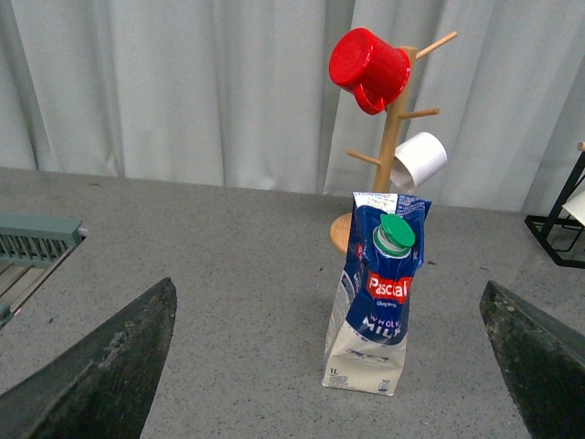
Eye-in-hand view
[request] Tell me how far into the scene the small white cup @ (419, 157) sits, measured from the camera. (in centimetres)
[reply] roughly 50.9 centimeters
[request] I need the width of the small white cup @ (419, 157). (in centimetres)
[reply] roughly 8.6 centimeters
[request] Tell me the distance from the camera to the wooden mug tree @ (397, 114). (in centimetres)
[reply] roughly 47.1 centimeters
[request] The red cup @ (368, 68) width? (in centimetres)
[reply] roughly 9.3 centimeters
[request] Distance of the red cup @ (368, 68) from the lens? (in centimetres)
[reply] roughly 39.5 centimeters
